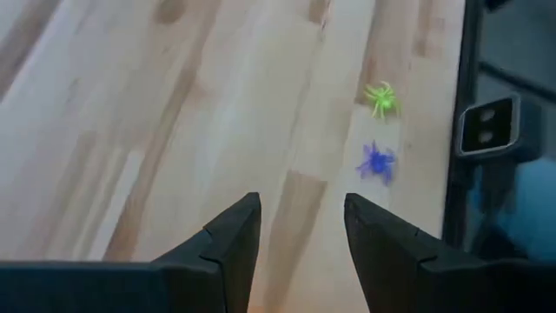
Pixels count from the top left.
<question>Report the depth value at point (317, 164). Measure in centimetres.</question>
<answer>Approx. 20.9 cm.</answer>
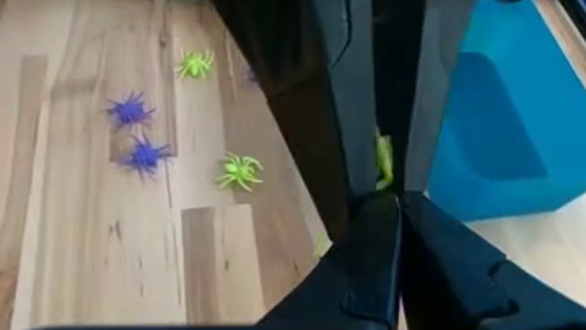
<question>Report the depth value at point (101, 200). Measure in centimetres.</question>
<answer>Approx. 34.9 cm.</answer>
